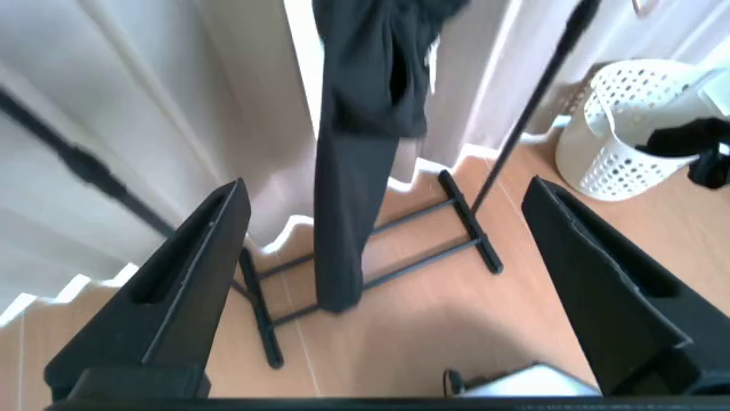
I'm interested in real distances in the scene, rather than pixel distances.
need distance the spot at (18, 193) to the spot at (676, 248)
A rough figure will do. Answer in a sentence.
They're about 73 inches apart.
need distance the spot at (47, 202) to the spot at (443, 54)
A rough figure will do. Answer in a sentence.
They're about 40 inches apart.
need distance the spot at (562, 347) to the spot at (721, 275)
A rough figure will do. Answer in a sentence.
They're about 23 inches apart.
Depth estimate for the spot at (47, 202), please. A rough figure will do. Answer in a sentence.
The camera is 34 inches from the spot at (47, 202).
How far does the spot at (676, 248) lie from the point of view of this shot? A rough figure will do. Tell me briefly.
Roughly 48 inches from the viewpoint.
In this image, which is closer: the spot at (522, 243) or the spot at (443, 54)? Answer in a sentence.
It's the spot at (443, 54).
Is the spot at (721, 275) less than 24 inches out from the lens? (Y/N)
N.
